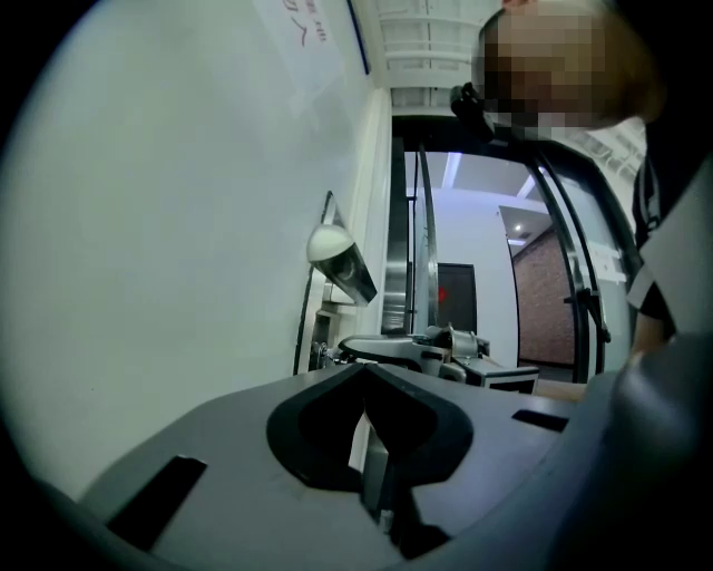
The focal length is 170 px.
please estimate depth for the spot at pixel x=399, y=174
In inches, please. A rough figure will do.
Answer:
The camera is 34 in from the spot at pixel x=399, y=174.
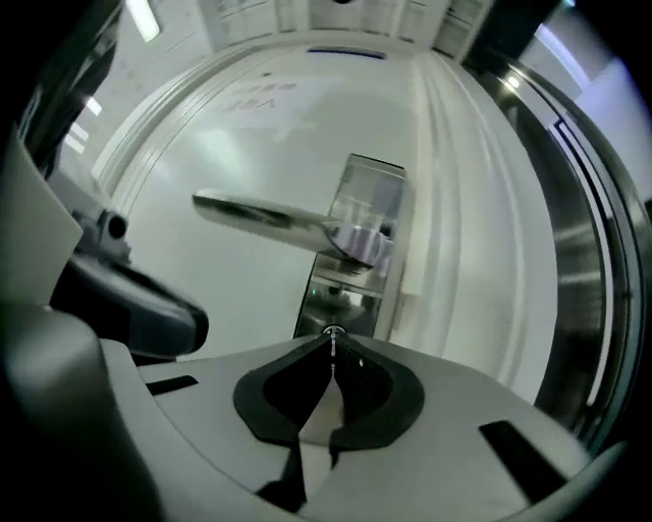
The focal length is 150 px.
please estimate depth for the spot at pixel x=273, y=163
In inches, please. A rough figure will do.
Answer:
The camera is 7 in from the spot at pixel x=273, y=163.
